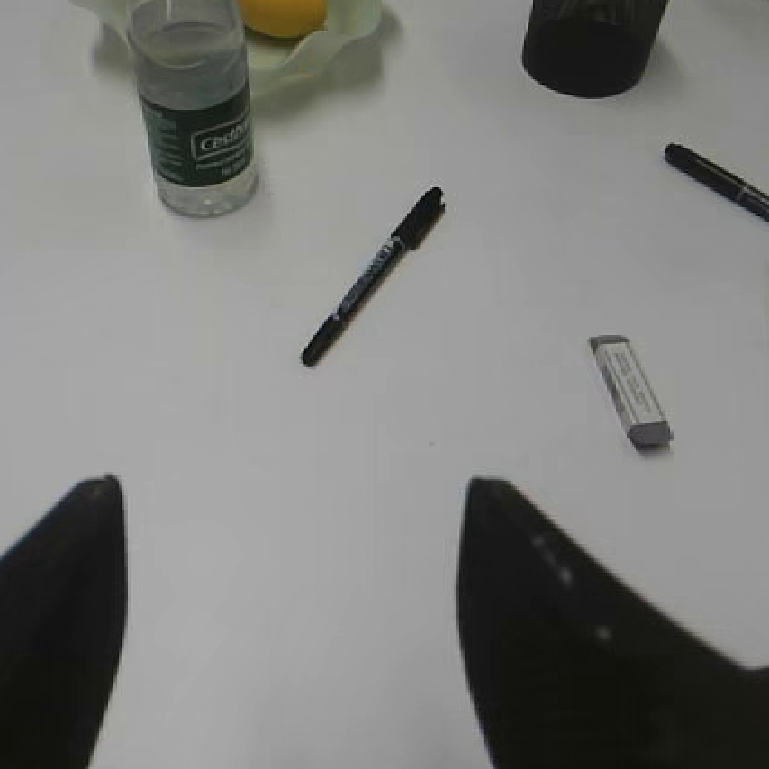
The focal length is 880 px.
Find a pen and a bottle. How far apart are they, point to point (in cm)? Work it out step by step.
Pen: pixel (427, 209), depth ≈ 49.5 cm
Bottle: pixel (188, 38), depth ≈ 42.8 cm
Gap in the image plane ≈ 14.8 cm
Depth gap = 49.5 - 42.8 = 6.7 cm
Distance = √(gap in the image plane² + depth gap²) = √(14.8² + 6.7²) = 16.2 cm
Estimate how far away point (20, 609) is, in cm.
8.4
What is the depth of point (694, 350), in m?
0.438
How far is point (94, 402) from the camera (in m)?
0.428
